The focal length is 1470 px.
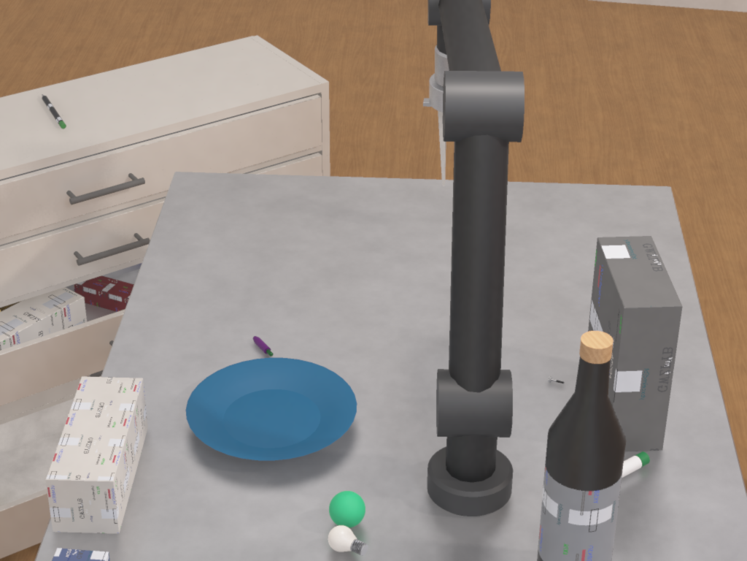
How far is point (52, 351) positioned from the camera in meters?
2.39

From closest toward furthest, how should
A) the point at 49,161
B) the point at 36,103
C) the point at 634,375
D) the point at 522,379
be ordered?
the point at 634,375, the point at 522,379, the point at 49,161, the point at 36,103

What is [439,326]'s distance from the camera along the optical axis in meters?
1.94

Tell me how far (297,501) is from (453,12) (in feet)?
1.98

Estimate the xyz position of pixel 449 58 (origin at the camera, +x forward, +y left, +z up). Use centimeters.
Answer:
(162.8, -8.4, 24.5)

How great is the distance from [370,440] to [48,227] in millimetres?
927

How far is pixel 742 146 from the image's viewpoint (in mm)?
3744

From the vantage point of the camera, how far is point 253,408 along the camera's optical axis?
177.5 centimetres

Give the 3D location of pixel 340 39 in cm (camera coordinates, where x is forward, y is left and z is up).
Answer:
(431.9, 9.7, 70.5)

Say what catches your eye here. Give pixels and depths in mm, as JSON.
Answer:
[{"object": "plate", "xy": [271, 409], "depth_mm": 1774}, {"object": "plug", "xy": [262, 345], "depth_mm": 1880}]

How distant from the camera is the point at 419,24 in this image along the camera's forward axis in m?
4.42

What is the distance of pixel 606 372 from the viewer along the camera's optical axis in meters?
1.38

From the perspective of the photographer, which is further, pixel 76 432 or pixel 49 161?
pixel 49 161

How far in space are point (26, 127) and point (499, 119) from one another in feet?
4.04

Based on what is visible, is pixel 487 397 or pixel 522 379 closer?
pixel 487 397

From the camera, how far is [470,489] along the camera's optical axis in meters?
1.60

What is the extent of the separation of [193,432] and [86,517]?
0.590ft

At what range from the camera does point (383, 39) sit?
4.32 meters
